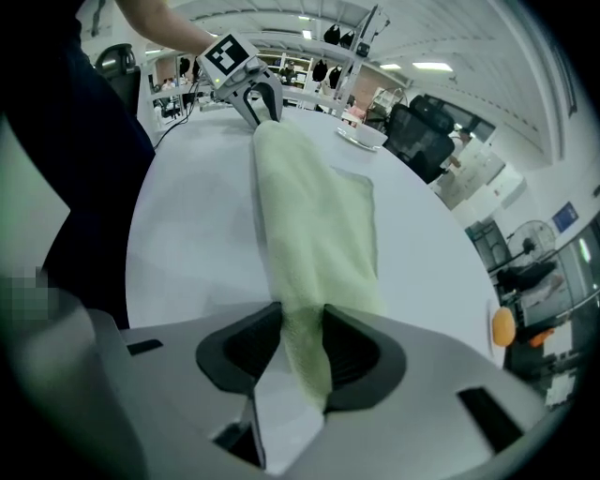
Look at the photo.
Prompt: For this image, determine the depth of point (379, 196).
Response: Approx. 228 millimeters.

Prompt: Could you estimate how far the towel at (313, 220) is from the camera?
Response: Approx. 130 millimeters.

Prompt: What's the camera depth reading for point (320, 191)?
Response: Approx. 150 millimeters.

